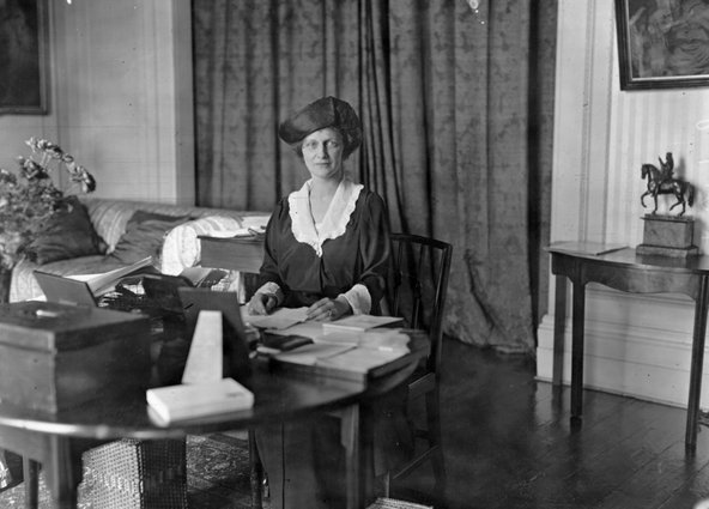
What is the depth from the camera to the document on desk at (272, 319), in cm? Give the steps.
Edge pixels: (242, 318), (307, 317)
True size across the line of sight ≈ 16.7 cm
Size in the image = √((307 - 242)² + (318 - 317)²) = 65 px
Focal length ≈ 870 px
Depth = focal length · true size / size in the image = 870 · 16.7 / 65 = 223.5 cm
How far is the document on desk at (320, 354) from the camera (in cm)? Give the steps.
Edge pixels: (274, 359), (355, 344)
True size across the line of sight ≈ 18.0 cm
Size in the image = √((355 - 274)² + (359 - 344)²) = 82 px
Depth = focal length · true size / size in the image = 870 · 18.0 / 82 = 191.0 cm
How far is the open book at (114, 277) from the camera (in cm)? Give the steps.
Edge pixels: (67, 277), (151, 257)
True size across the line of sight ≈ 22.8 cm
Size in the image = √((151 - 67)² + (277 - 257)²) = 86 px
Depth = focal length · true size / size in the image = 870 · 22.8 / 86 = 230.7 cm
